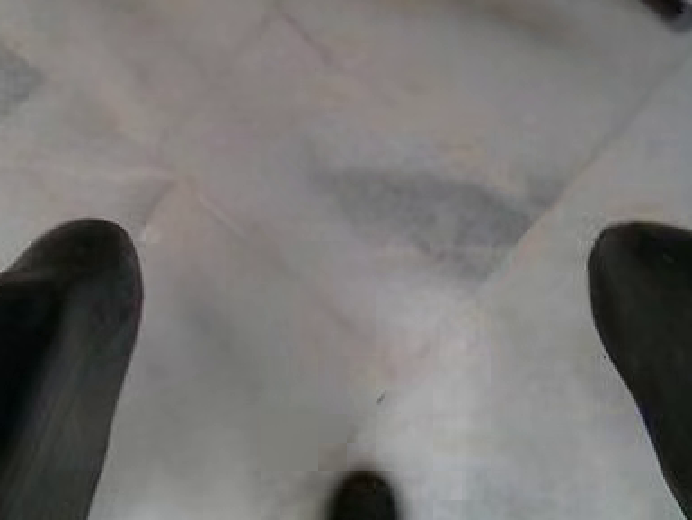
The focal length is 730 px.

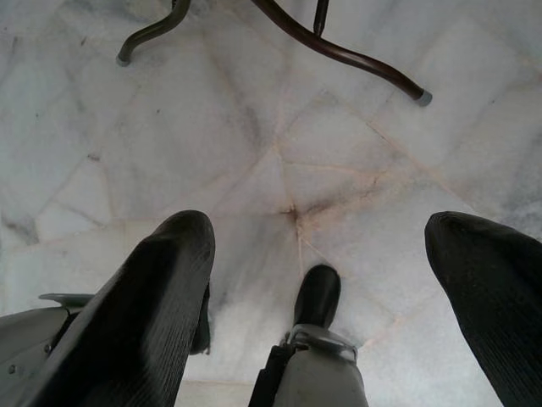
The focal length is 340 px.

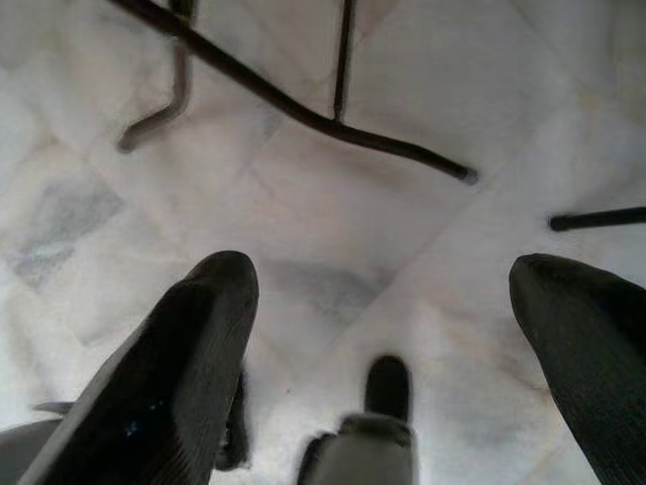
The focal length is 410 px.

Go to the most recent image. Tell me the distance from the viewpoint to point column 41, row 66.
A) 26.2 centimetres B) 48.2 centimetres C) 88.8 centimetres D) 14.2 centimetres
C)
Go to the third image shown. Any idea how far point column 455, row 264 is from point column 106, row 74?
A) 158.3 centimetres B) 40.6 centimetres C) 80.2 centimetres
C)
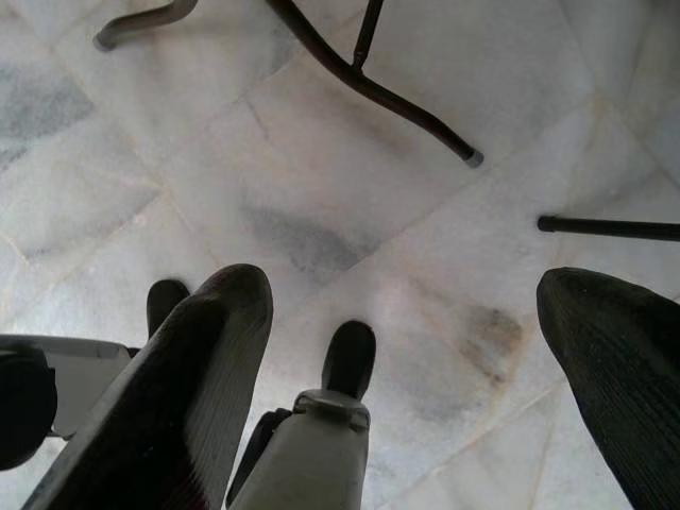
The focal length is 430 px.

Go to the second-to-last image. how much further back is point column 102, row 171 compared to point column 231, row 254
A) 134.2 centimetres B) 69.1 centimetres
B)
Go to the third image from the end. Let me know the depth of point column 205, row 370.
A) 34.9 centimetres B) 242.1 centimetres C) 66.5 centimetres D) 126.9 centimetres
C)
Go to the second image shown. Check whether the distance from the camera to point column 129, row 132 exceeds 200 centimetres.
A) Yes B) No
B)
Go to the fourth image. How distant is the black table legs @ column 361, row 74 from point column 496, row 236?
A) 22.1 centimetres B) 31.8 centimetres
B)
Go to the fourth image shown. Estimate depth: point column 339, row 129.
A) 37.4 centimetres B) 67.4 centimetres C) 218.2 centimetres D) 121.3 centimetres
B)
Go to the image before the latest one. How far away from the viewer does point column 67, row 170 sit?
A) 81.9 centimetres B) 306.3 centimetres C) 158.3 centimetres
A)
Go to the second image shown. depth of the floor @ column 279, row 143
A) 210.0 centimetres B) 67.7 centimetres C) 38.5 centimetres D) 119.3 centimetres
B)
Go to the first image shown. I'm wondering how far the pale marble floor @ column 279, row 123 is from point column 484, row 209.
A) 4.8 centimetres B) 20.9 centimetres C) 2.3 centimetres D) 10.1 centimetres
B)
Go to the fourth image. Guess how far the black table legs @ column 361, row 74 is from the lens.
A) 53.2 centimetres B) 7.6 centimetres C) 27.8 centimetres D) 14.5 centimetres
A)
